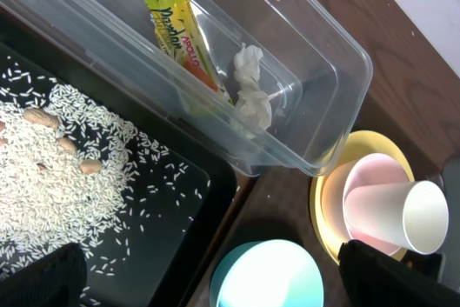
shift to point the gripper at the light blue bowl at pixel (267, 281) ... 6.1 cm to the right and 18.3 cm down.
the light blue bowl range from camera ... 30.5 cm.
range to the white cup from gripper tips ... 26.5 cm.
